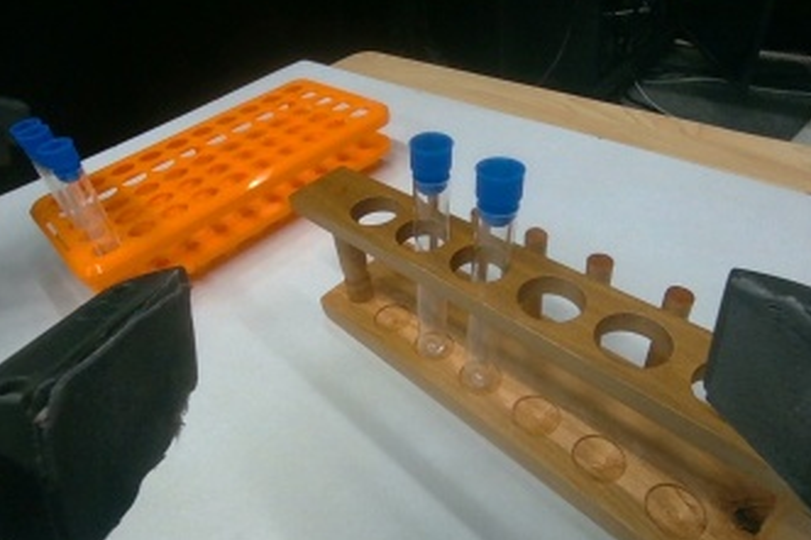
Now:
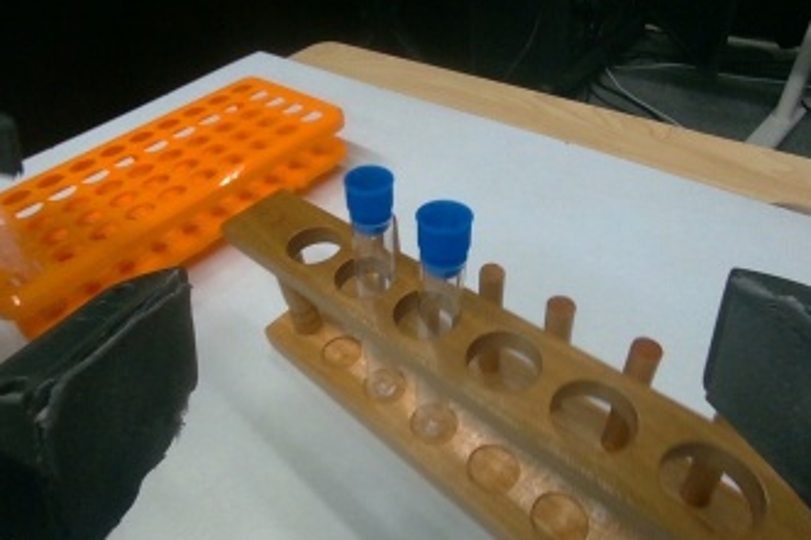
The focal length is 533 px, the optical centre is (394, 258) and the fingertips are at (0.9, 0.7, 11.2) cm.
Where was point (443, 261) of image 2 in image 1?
[498, 208]
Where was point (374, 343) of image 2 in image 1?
[432, 290]
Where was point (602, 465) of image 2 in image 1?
[639, 377]
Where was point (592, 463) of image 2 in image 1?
[631, 375]
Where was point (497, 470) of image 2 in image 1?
[539, 417]
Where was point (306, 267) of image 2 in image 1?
[369, 228]
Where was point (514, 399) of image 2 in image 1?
[561, 328]
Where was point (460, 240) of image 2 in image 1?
[514, 189]
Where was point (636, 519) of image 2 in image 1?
[671, 420]
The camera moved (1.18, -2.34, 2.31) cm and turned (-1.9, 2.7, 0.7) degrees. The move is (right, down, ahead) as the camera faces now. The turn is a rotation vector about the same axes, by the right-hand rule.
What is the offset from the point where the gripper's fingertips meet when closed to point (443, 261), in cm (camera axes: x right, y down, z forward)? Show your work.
Match in image 1: (498, 208)
Lens distortion: small
Corrected for the turn = (498, 208) rotated by (1.9, -2.7, -0.7) degrees = (472, 189)
Disparity in y = 189 - 261 = -72 px
Pixels from centre = 189 - 258 = -69 px
Depth = (focal length * move down - pixels from centre * move ahead) / disparity = (533 * (-2.34) - (-69) * 2.31) / (-72) = (-1247.22 - (-159.39)) / (-72) = -1087.83 / (-72) = 15.1 cm
Right of the camera = (x - centre x) * depth / focal length = (443 - 394) * 15.1 / 533 = 1.4 cm
Down from the camera = (y - centre y) * depth / focal length = (261 - 258) * 15.1 / 533 = 0.1 cm
From the fingertips = (right, down, depth) - fingertips = (1.4, 0.1, 15.1) - (0.9, 0.7, 11.2) = (0.5, -0.6, 3.9) cm
Is that point where the fingertips would close? no
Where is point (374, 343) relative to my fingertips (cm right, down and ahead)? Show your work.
Match in image 1: (432, 290)
Lens distortion: small
Corrected for the turn = (432, 290) rotated by (1.9, -2.7, -0.7) degrees = (407, 272)
Disparity in y = 272 - 343 = -71 px
Pixels from centre = 272 - 258 = 14 px
Depth = (focal length * move down - pixels from centre * move ahead) / disparity = (533 * (-2.34) - 14 * 2.31) / (-71) = (-1247.22 - 32.34) / (-71) = -1279.56 / (-71) = 18.0 cm
Right of the camera = (x - centre x) * depth / focal length = (374 - 394) * 18.0 / 533 = -0.7 cm
Down from the camera = (y - centre y) * depth / focal length = (343 - 258) * 18.0 / 533 = 2.9 cm
From the fingertips = (right, down, depth) - fingertips = (-0.7, 2.9, 18.0) - (0.9, 0.7, 11.2) = (-1.6, 2.2, 6.8) cm
Is that point where the fingertips would close? no
